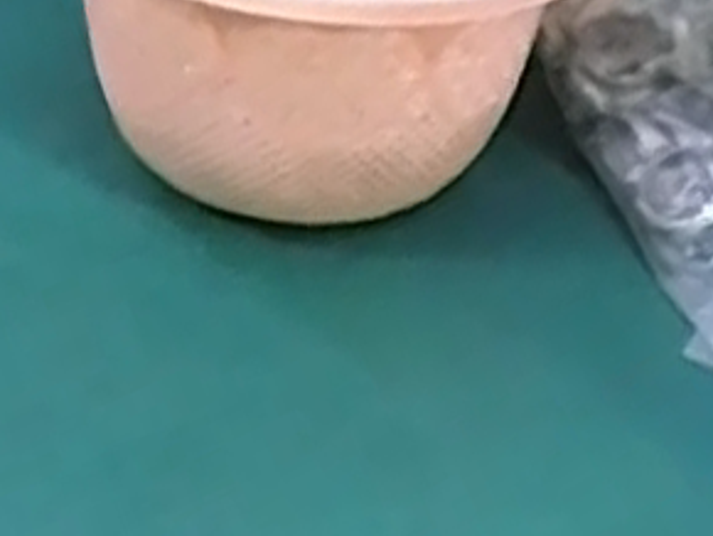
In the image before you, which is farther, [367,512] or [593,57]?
[593,57]

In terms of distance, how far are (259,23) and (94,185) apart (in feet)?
0.323

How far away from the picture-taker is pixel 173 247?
0.441 m

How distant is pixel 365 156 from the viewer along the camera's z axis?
0.414m

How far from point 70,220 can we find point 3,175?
3.0 cm

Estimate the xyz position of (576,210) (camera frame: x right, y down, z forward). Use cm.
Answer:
(6.3, -1.7, 46.3)

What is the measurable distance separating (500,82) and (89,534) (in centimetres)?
16.5

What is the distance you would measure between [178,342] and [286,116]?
0.064m

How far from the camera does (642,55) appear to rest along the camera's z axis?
45.0cm

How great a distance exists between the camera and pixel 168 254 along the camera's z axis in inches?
17.25

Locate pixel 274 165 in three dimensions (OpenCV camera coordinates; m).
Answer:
(-0.021, -0.026, 0.413)

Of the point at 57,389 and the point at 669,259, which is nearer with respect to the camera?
the point at 57,389

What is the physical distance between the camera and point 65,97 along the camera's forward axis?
50.1 cm

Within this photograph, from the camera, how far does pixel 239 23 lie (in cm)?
38.1

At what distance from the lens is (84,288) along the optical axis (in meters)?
0.421

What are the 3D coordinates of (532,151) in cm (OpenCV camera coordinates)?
(5.2, -3.5, 47.9)

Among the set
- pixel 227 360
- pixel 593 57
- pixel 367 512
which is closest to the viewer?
pixel 367 512

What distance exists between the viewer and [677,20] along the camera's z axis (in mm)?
443

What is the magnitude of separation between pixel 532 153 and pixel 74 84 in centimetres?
14.7

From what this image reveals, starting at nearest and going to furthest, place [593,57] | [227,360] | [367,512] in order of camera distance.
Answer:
[367,512] < [227,360] < [593,57]

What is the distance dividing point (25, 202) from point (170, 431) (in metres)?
0.100

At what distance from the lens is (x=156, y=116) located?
1.365 feet

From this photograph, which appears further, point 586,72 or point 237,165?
point 586,72
